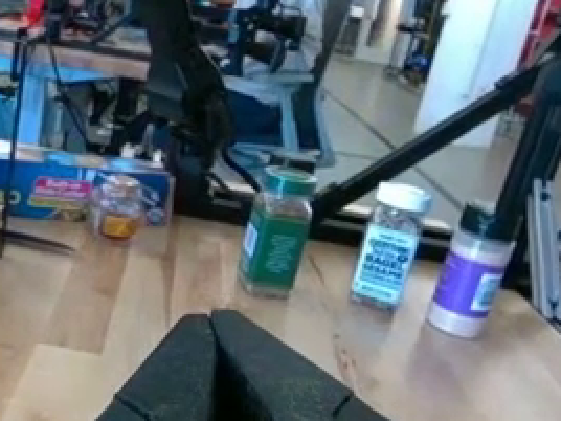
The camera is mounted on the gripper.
- Distance of the surface at [262, 411] from the lens? (in metres)
= 0.073
- What's the range from the camera to the surface at [356, 97]? (in metres)
= 3.941
- Can you tell me which is farther away, the surface at [490, 361] or the surface at [396, 11]?
= surface at [396, 11]
- Report the depth value at the surface at [434, 403]. (in metres)
= 0.500
